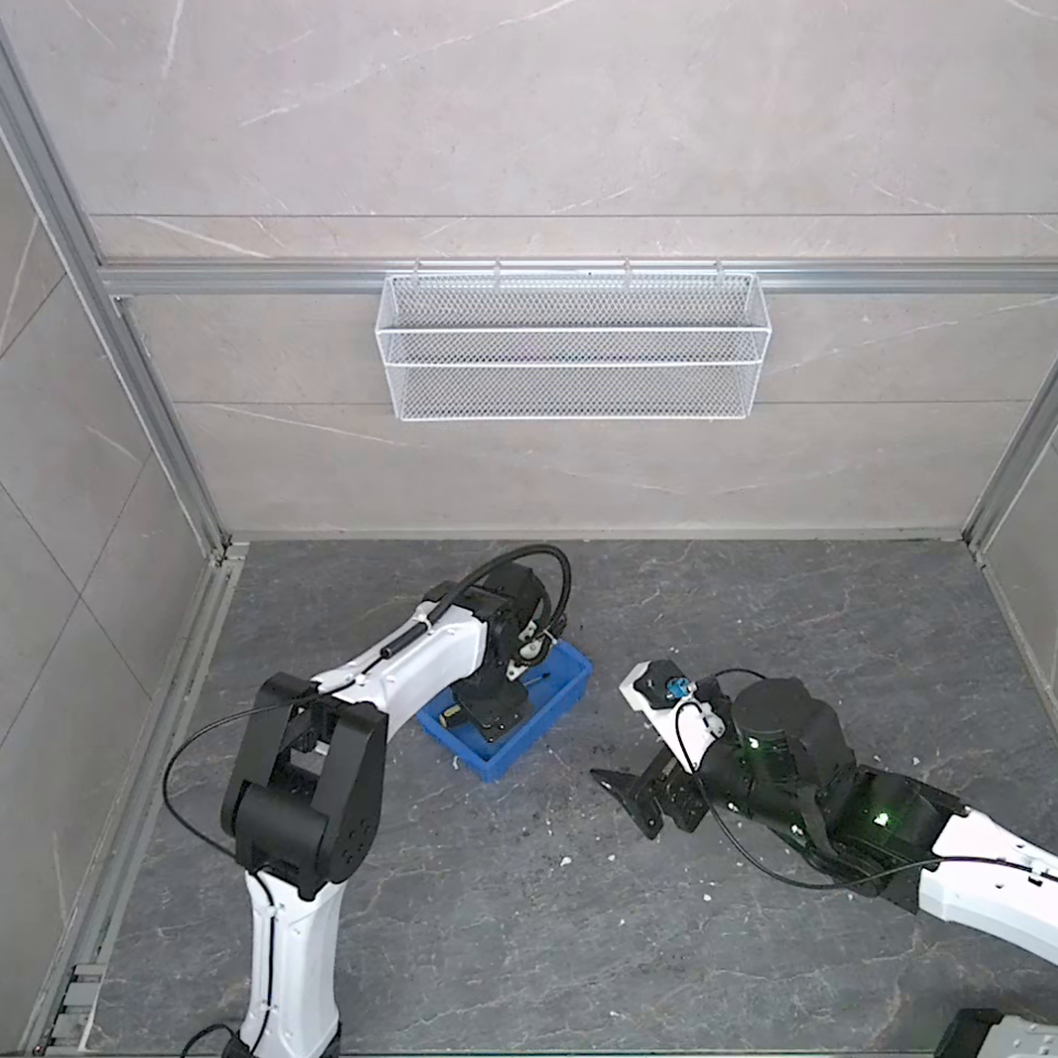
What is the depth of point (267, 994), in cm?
61.0
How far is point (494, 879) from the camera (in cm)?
89.2
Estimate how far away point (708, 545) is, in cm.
122.8
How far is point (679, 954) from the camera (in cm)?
84.6
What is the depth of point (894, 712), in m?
1.04
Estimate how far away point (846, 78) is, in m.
0.79
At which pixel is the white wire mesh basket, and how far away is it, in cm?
(498, 335), 92.9 cm
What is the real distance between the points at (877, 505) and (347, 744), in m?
0.97
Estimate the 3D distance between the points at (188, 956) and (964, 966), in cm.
81.5
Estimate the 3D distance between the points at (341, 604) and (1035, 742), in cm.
94.1
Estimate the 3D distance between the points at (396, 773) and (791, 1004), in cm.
50.6
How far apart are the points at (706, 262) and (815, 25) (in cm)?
24.1
